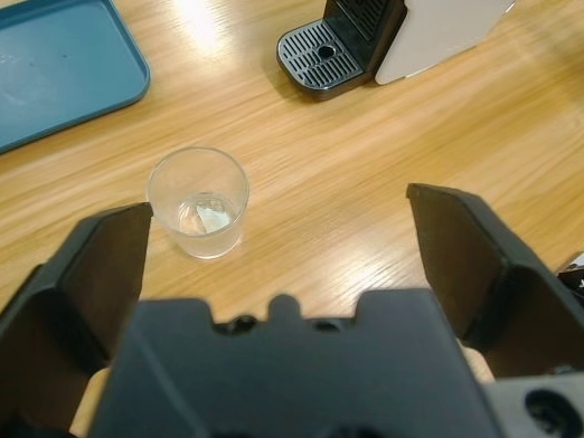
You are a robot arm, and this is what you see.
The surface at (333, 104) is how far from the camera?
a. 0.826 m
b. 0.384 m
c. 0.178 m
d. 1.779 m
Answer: b. 0.384 m
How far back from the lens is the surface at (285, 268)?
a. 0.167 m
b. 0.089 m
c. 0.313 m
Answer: c. 0.313 m
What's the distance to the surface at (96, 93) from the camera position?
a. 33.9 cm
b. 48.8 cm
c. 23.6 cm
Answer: a. 33.9 cm
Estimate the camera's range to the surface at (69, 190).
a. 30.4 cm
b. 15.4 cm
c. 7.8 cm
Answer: a. 30.4 cm
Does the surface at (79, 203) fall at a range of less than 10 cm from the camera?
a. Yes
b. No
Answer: b. No
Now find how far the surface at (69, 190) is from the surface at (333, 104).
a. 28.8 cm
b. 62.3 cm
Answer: a. 28.8 cm
